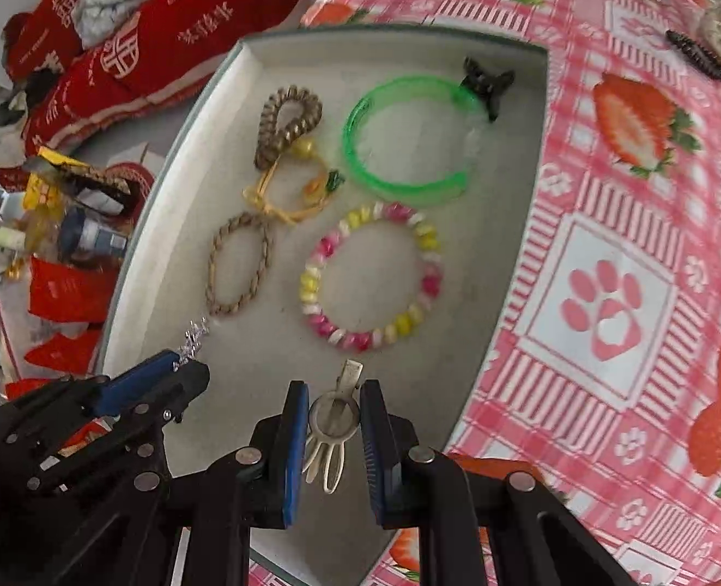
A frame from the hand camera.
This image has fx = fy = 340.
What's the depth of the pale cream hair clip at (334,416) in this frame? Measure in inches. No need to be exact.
5
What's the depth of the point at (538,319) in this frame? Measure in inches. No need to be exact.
5
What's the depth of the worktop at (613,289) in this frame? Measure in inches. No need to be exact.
5
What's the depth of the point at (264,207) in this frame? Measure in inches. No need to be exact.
7
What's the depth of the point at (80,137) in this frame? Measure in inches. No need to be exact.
45
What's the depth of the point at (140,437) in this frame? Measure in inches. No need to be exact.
4
